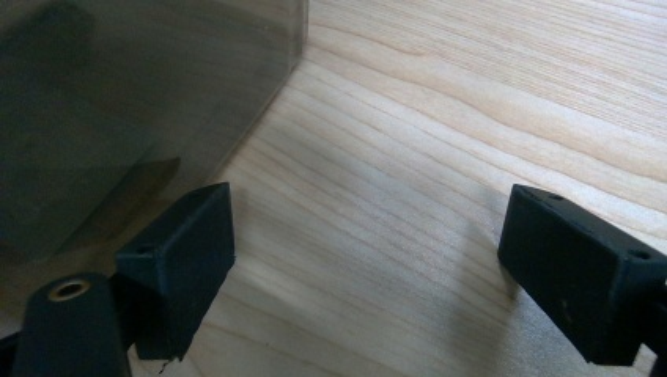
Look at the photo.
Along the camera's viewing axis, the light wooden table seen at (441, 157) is 11.7 cm out.
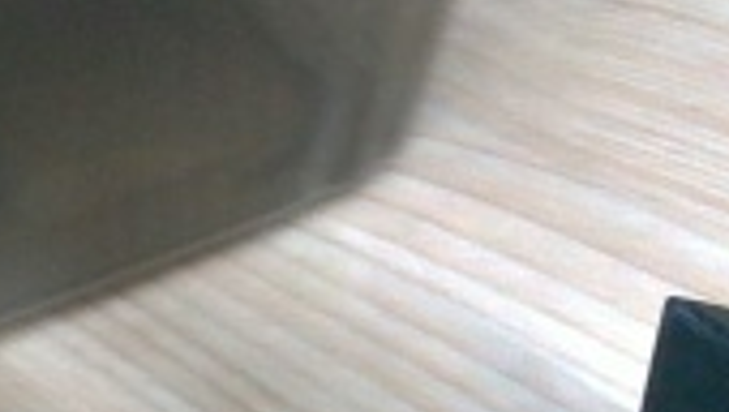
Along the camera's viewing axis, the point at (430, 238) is 16.0 cm out.
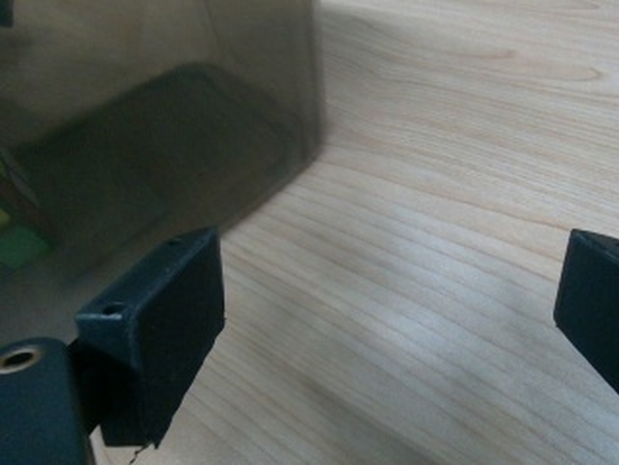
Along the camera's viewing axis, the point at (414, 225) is 15.3 cm out.
